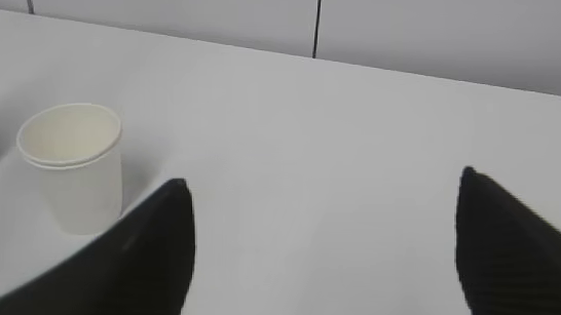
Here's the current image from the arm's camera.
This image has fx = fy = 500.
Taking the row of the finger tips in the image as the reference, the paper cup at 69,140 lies above it.
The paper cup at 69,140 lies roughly 0.367 m from the fingertips.
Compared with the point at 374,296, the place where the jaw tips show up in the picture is higher.
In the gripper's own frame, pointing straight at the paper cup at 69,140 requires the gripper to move down.
